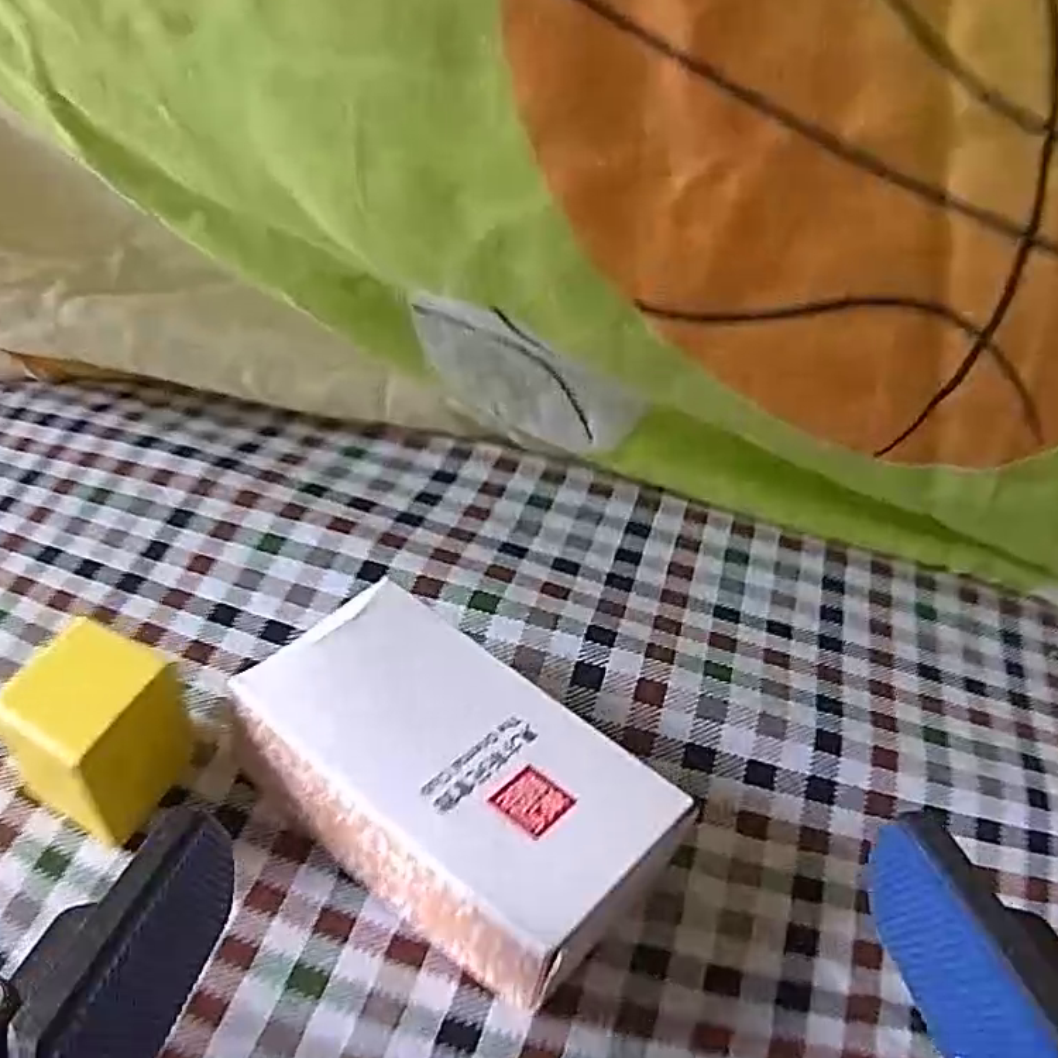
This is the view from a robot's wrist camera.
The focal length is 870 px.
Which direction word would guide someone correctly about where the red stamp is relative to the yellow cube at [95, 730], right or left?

right

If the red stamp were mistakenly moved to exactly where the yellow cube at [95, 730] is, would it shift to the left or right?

left

